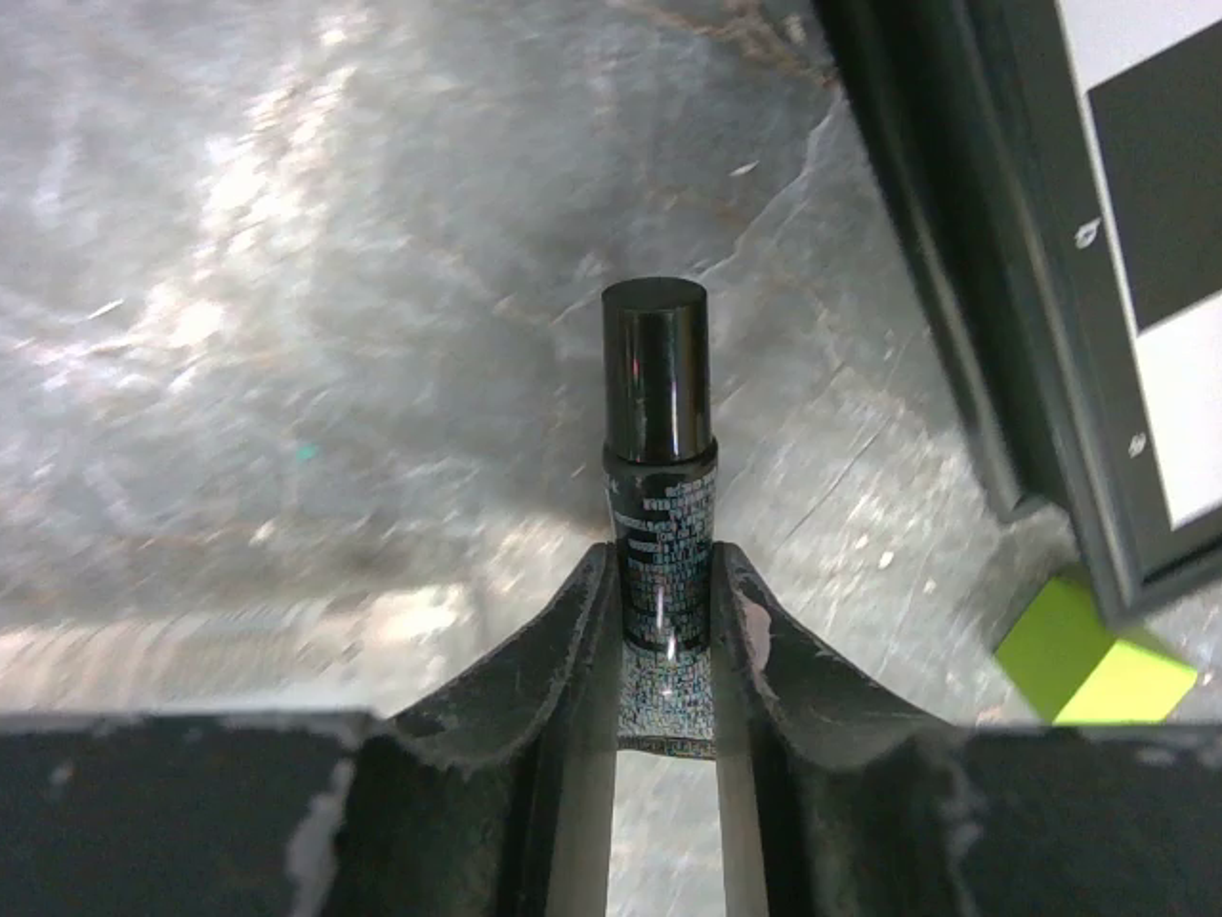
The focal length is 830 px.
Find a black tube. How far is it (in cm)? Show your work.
Pixel: (659, 459)
Edges: (657, 277), (661, 652)
Apparent size = √((661 - 657)² + (652 - 277)²) = 375 px
Physical size ≈ 6.0 cm
Distance from the camera = focal length × physical size / apparent size = 830 × 6.0 / 375 = 13.3 cm
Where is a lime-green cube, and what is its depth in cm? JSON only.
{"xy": [1093, 677], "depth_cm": 16.5}
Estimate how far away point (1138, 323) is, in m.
0.115
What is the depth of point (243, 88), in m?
0.118
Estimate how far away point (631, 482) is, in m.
0.123
